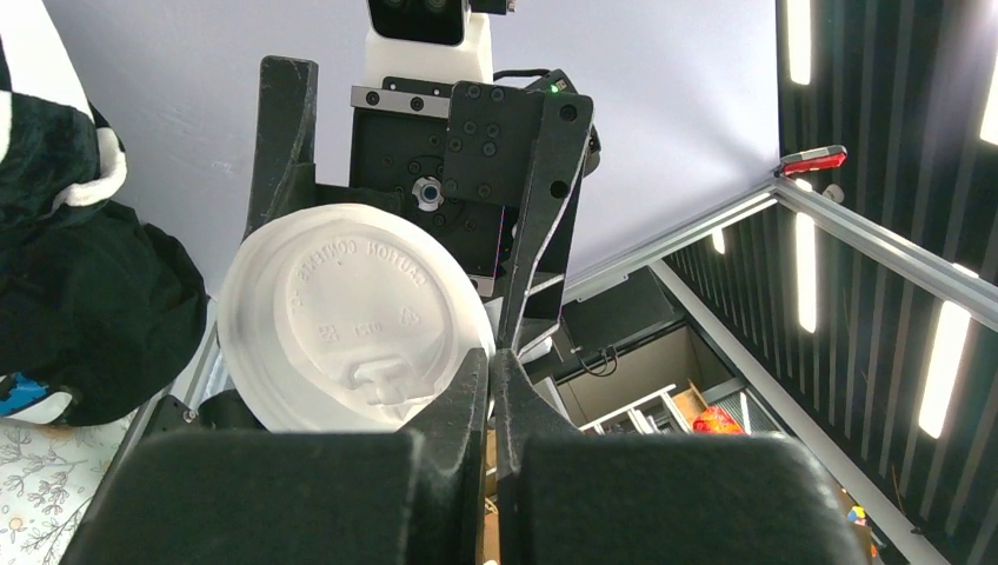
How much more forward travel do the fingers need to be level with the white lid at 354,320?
Around 1.3 centimetres.

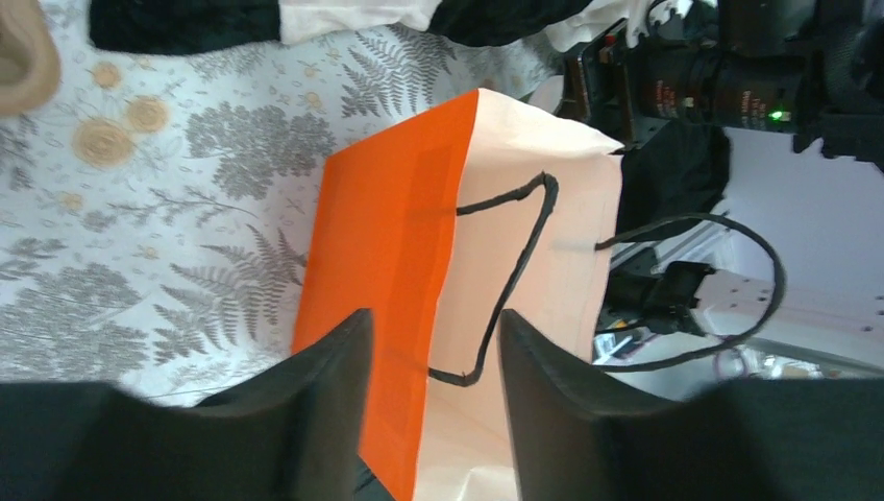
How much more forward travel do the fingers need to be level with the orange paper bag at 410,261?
Around 7.2 centimetres.

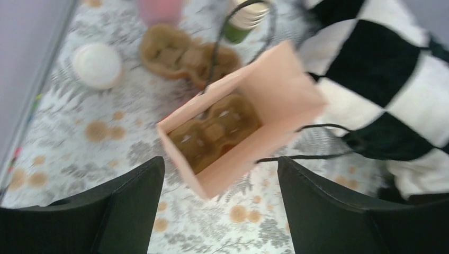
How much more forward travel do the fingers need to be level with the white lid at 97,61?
Around 32.6 centimetres.

